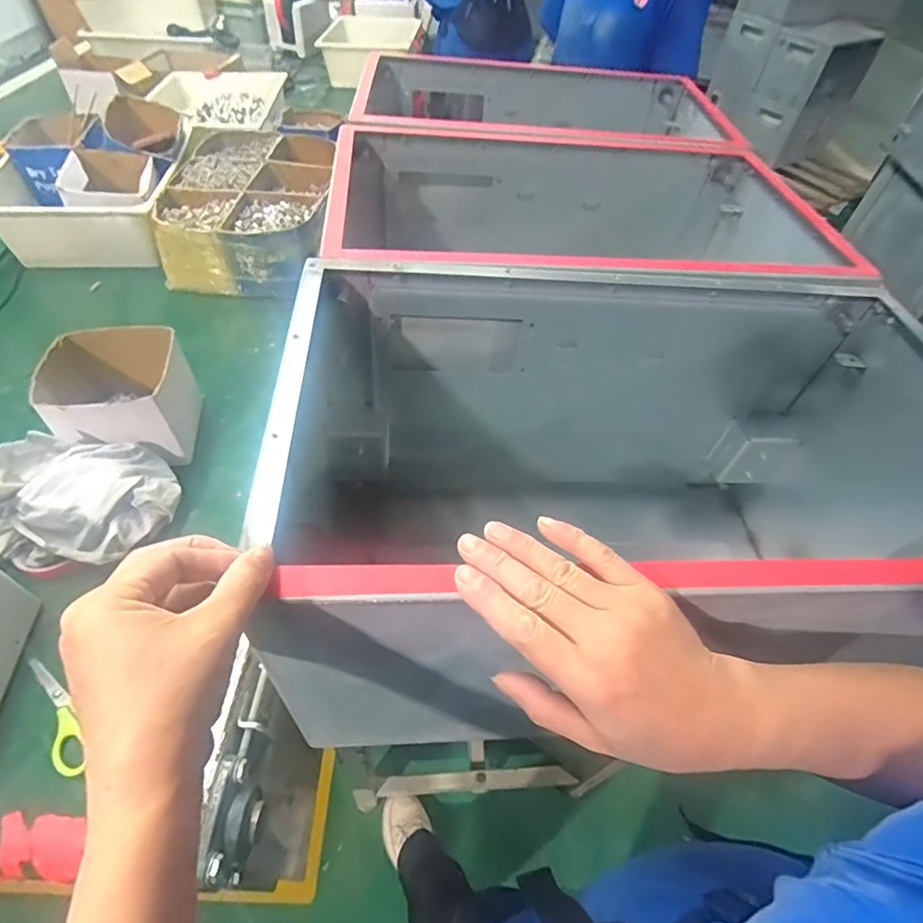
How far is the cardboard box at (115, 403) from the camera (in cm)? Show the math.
Edge pixels: (28, 395), (202, 395)
Actual span: about 21.4 cm
Apparent span = 202 - 28 = 174 px
Focal length: about 530 px
Distance from the camera = focal length * actual span / apparent span = 530 * 21.4 / 174 = 65.2 cm
